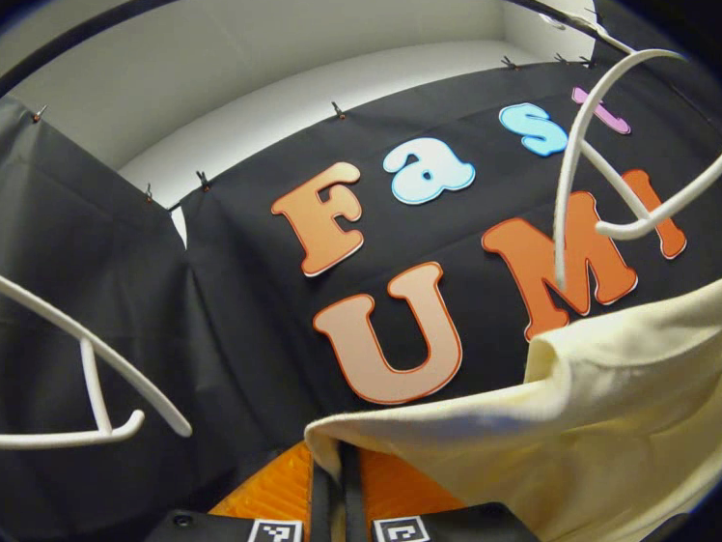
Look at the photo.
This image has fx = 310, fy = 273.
### Compute the depth of the surface at (262, 142) in camera coordinates. Use cm. A rough figure will do.
135 cm

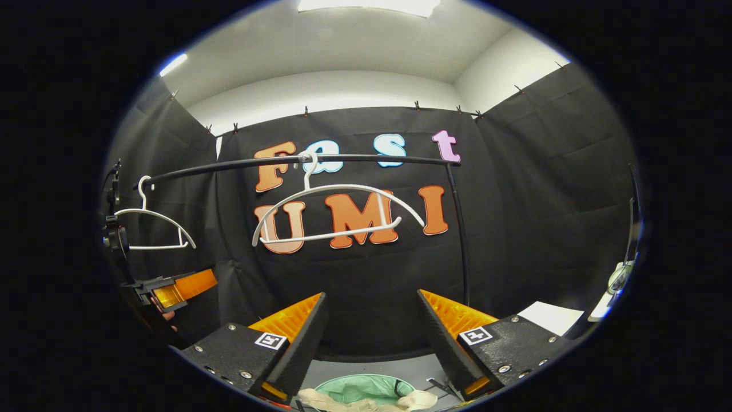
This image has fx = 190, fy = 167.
### Compute the depth of the surface at (326, 198) in camera coordinates. Use cm. A rough figure will do.
99 cm

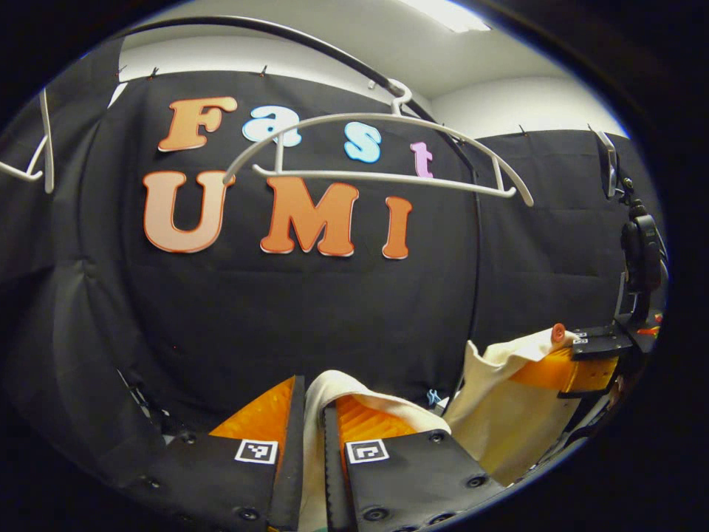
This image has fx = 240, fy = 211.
### Compute the depth of the surface at (200, 321) in camera coordinates. Use cm. A rough figure will do.
63 cm

